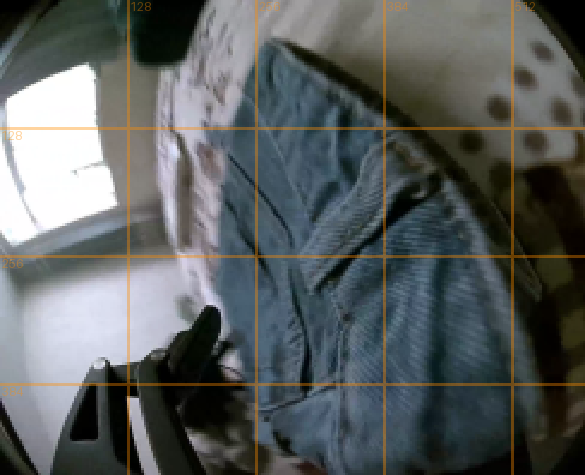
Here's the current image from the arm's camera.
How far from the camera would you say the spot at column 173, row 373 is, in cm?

6.5cm

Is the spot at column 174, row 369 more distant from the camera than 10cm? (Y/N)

N

